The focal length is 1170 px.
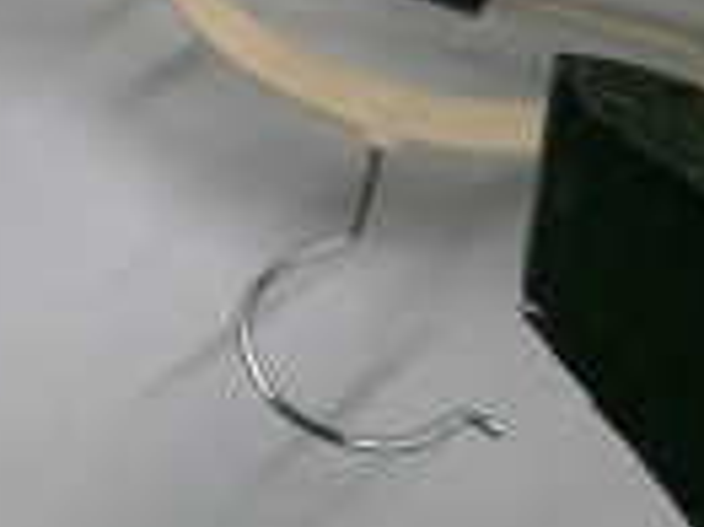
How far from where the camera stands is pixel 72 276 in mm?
282

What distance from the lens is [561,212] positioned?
0.106 meters

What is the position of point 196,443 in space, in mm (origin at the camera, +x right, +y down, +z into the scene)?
(-35, 39, 261)

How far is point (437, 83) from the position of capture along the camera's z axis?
35.1cm

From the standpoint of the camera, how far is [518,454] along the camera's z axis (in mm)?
276

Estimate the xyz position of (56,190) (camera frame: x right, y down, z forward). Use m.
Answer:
(-0.077, -0.019, 0.298)

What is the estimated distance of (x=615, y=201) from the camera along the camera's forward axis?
98mm

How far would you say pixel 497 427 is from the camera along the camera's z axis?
0.910 ft

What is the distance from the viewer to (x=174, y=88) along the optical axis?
330mm

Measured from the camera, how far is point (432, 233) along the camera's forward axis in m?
0.312

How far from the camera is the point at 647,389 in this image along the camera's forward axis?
0.096 m

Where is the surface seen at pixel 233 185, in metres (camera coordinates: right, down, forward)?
(-0.032, -0.021, 0.311)
